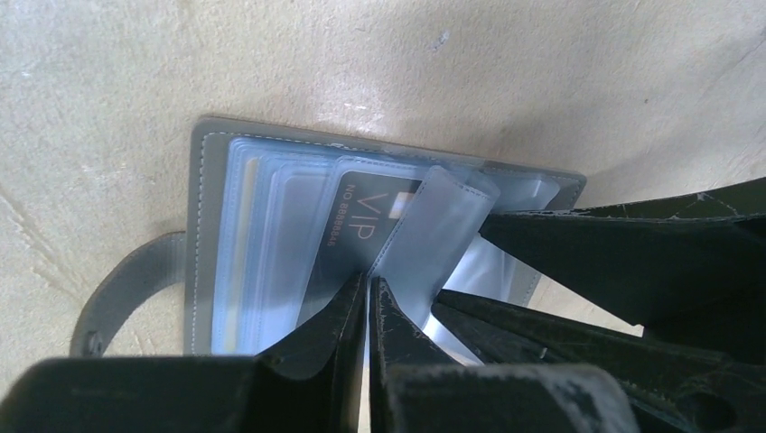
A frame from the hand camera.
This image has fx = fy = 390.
**Question:** Quick one: in the image, is the grey cover at x=202, y=225 right of the dark card marked VIP at x=348, y=225 or left of it? Format: JSON
**Answer:** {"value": "left"}

**Question:** Moving the gripper 30 mm ahead, are its fingertips carried past the dark card marked VIP at x=348, y=225? Format: JSON
**Answer:** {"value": true}

